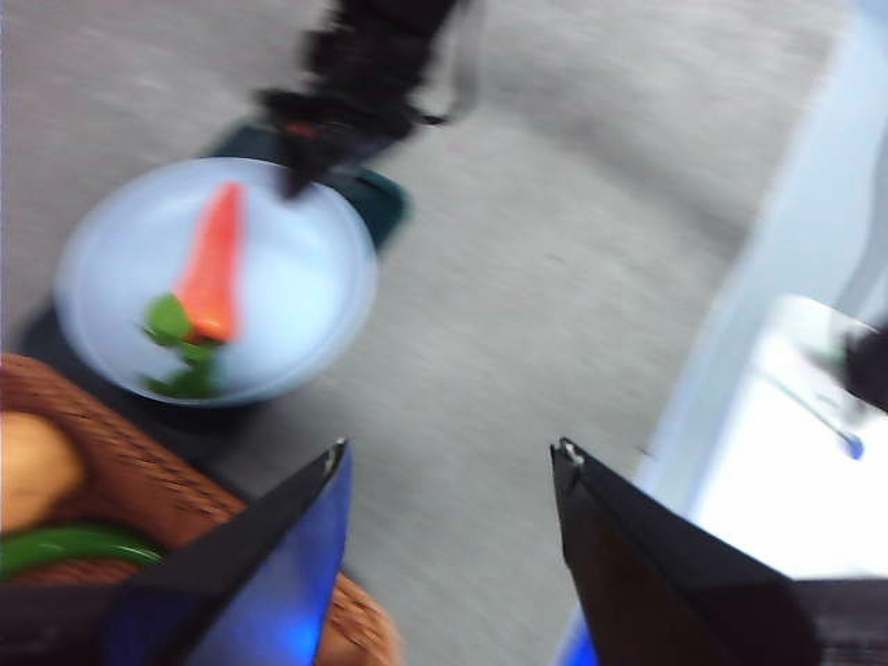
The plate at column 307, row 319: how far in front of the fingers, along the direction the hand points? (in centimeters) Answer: Ignoring sideways offset, the plate at column 307, row 319 is ahead of the fingertips along the approach axis by 31.3cm.
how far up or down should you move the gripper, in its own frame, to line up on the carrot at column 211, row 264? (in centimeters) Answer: The gripper's vertical error to the carrot at column 211, row 264, expressed in its own frame, is 3.2cm down.
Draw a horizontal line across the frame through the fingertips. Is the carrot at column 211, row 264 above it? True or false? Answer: True.
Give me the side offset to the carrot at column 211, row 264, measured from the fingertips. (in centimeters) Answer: Laterally, the carrot at column 211, row 264 lies away from the gripper tips by 16.2cm to the left.
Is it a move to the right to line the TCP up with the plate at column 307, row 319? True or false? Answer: False.
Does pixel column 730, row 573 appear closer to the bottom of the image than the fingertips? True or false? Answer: True.
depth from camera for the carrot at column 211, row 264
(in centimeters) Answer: The distance from the camera to the carrot at column 211, row 264 is 42.1cm.
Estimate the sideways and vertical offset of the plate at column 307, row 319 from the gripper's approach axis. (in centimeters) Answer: To center the plate at column 307, row 319 on the tool axis, the gripper moves 10.6cm to the left and 7.7cm down.
